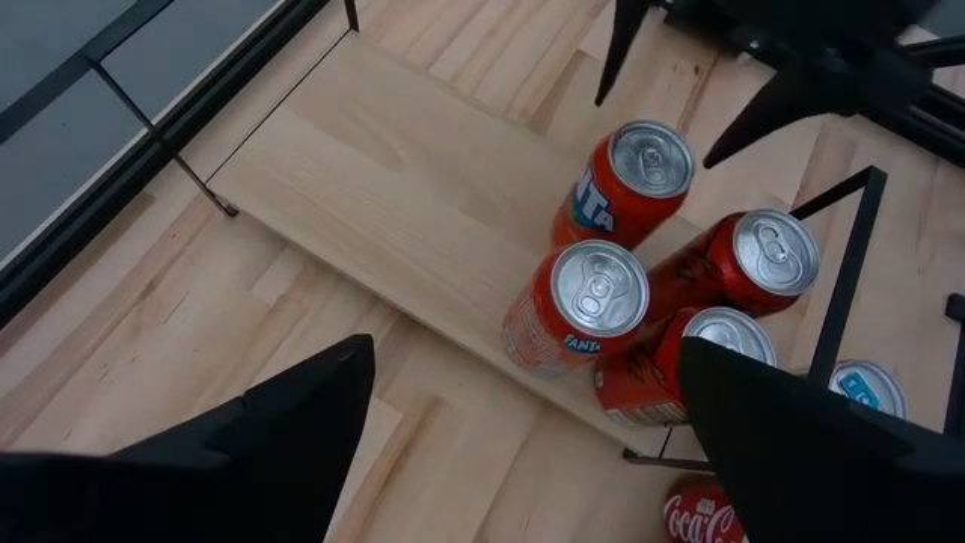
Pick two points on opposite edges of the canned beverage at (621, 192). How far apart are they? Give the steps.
Actual span ≈ 5.9 cm
Edges: (585, 170), (665, 218)
Span in pixels = √((665 - 585)² + (218 - 170)²) = 93 px
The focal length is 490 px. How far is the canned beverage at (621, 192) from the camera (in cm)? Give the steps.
Depth = focal length · actual span / span in pixels = 490 · 5.9 / 93 = 31.1 cm
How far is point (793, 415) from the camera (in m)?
0.072
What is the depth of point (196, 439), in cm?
6.0
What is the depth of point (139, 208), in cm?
40.8
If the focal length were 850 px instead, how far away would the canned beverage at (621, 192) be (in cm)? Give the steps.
Depth = focal length · actual span / span in pixels = 850 · 5.9 / 93 = 53.9 cm
